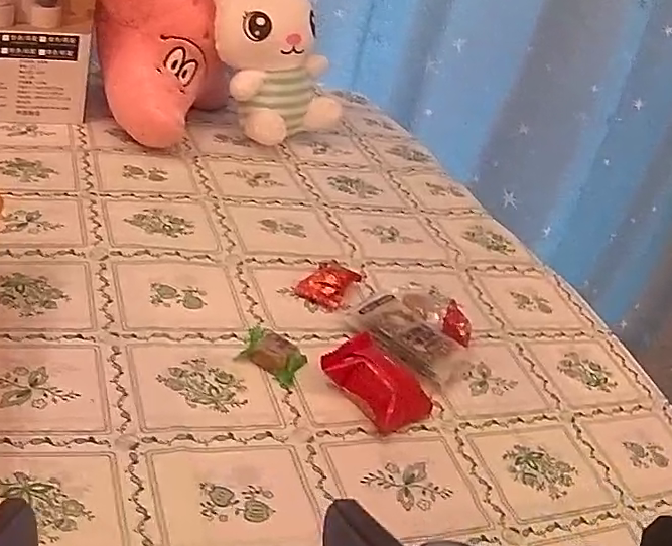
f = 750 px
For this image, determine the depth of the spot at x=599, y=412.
Maybe 20.4 in.
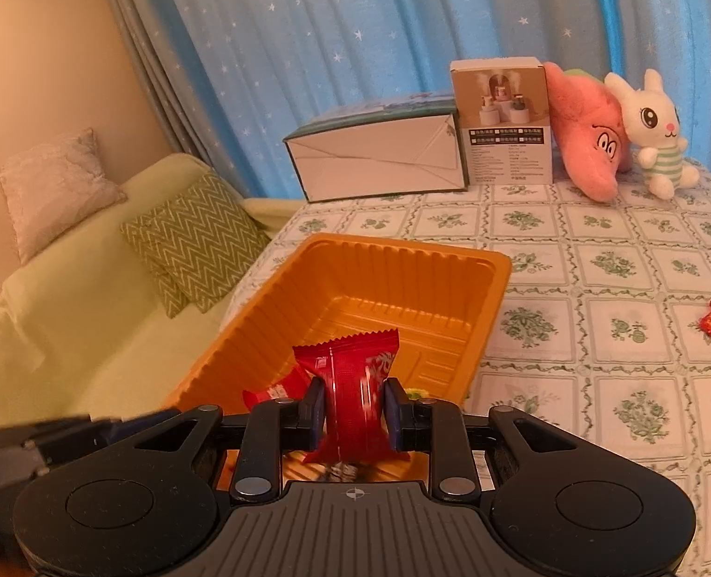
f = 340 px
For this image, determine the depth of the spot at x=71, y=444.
Maybe 5.3 in.
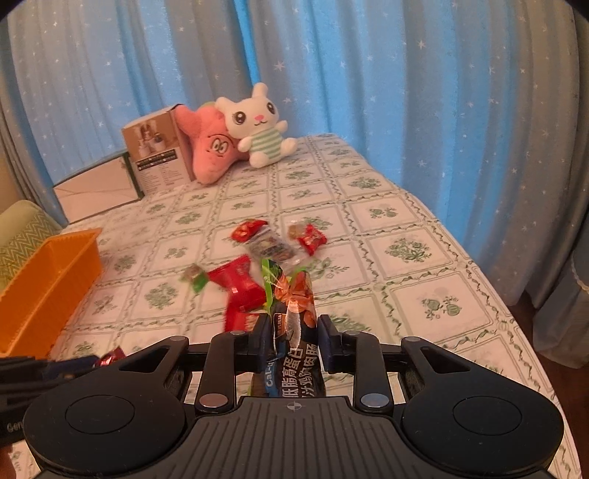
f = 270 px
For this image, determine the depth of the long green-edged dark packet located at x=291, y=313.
Maybe 5.1 in.
